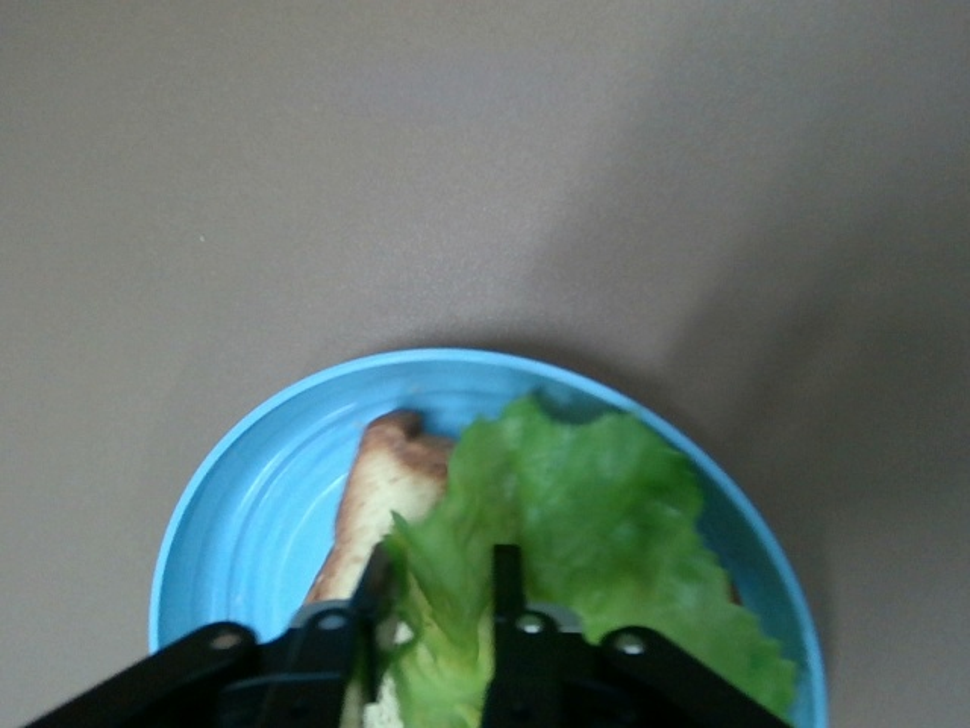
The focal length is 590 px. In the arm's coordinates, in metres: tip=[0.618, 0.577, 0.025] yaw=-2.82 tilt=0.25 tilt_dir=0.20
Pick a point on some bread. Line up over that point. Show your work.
Bread: at (399, 470)
Going straight down, the gripper lands at: (450, 579)
Error right in the picture ≈ -0.013 m
Error up in the picture ≈ 0.031 m
Picture right, in the arm's axes = (cos(yaw), sin(yaw)) = (cos(-2.82), sin(-2.82)) = (-0.949, -0.316)
Picture up, in the arm's axes = (-sin(yaw), cos(yaw)) = (0.316, -0.949)
Move = error right × picture right + error up × picture up = -0.013 × (-0.949, -0.316) + 0.031 × (0.316, -0.949) = (0.022, -0.025) m
Target = tip + move = (0.618, 0.577) + (0.022, -0.025) = (0.640, 0.552) m
Length of the move = √(0.022² + (-0.025)²) = 0.033 m
Already lined up (within 0.02 m)? 0.033 ≥ 0.02, so no
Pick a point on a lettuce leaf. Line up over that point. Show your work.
Lettuce leaf: at (597, 499)
Going straight down, the gripper lands at: (450, 579)
Error right in the picture ≈ 0.041 m
Error up in the picture ≈ 0.028 m
Picture right, in the arm's axes = (cos(yaw), sin(yaw)) = (cos(-2.82), sin(-2.82)) = (-0.949, -0.316)
Picture up, in the arm's axes = (-sin(yaw), cos(yaw)) = (0.316, -0.949)
Move = error right × picture right + error up × picture up = 0.041 × (-0.949, -0.316) + 0.028 × (0.316, -0.949) = (-0.030, -0.040) m
Target = tip + move = (0.618, 0.577) + (-0.030, -0.040) = (0.588, 0.537) m
Length of the move = √((-0.030)² + (-0.040)²) = 0.050 m
Already lined up (within 0.02 m)? 0.050 ≥ 0.02, so no
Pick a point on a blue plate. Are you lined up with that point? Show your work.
Blue plate: at (247, 542)
Going straight down, the gripper lands at: (450, 579)
Error right in the picture ≈ -0.083 m
Error up in the picture ≈ -0.007 m, after correcting for the viewing angle (in raw pixels, the point is above the landing spot)
Picture right, in the arm's axes = (cos(yaw), sin(yaw)) = (cos(-2.82), sin(-2.82)) = (-0.949, -0.316)
Picture up, in the arm's axes = (-sin(yaw), cos(yaw)) = (0.316, -0.949)
Move = error right × picture right + error up × picture up = -0.083 × (-0.949, -0.316) + (-0.007) × (0.316, -0.949) = (0.077, 0.033) m
Target = tip + move = (0.618, 0.577) + (0.077, 0.033) = (0.695, 0.610) m
Length of the move = √(0.077² + 0.033²) = 0.084 m
Lined up (within 0.02 m)? 0.084 ≥ 0.02, so no
